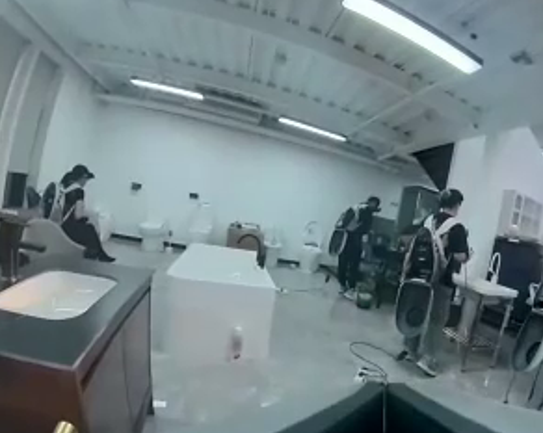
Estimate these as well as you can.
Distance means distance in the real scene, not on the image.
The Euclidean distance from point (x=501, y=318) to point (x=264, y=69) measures 13.9 ft.
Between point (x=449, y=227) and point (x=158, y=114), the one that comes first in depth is point (x=449, y=227).
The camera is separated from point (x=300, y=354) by 7.0 ft.
